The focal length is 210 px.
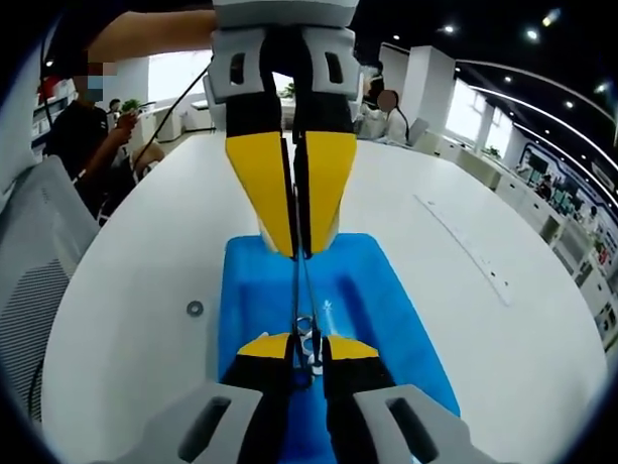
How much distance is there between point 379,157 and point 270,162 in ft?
1.988

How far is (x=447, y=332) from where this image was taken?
0.161 meters

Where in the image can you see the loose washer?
(195,308)

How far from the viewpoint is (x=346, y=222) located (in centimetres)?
28.8

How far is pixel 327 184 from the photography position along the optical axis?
0.249 feet

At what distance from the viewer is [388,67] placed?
3162mm

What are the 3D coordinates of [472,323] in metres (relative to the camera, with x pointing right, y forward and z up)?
(0.181, 0.168, -0.099)

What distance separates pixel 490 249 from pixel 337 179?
390mm

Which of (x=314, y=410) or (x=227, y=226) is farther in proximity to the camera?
(x=227, y=226)

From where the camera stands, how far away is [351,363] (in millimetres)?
74

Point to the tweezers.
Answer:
(298,286)

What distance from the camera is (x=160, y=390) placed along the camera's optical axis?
0.092 m

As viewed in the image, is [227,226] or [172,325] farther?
[227,226]

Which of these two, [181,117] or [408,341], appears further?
[181,117]

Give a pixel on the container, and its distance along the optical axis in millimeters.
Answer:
(380, 295), 155 millimeters

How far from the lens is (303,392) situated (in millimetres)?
114

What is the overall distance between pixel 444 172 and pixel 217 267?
0.760 m

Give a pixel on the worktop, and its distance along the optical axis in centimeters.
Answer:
(137, 325), 12.8 centimeters

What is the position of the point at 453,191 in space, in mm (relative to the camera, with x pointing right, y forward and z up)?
(400, 488, 118)

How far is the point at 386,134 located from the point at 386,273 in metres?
2.272

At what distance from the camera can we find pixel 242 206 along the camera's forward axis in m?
0.290
